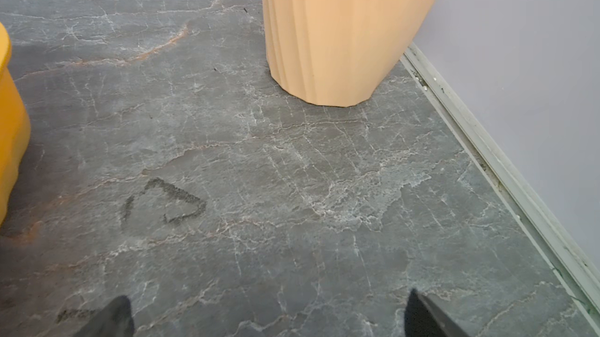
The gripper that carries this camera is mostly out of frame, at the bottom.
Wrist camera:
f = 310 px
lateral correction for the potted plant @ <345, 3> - Right.
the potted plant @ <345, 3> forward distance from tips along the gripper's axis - 5.6 inches.
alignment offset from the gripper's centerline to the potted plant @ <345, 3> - Right: 1.8 inches, then up: 2.8 inches.
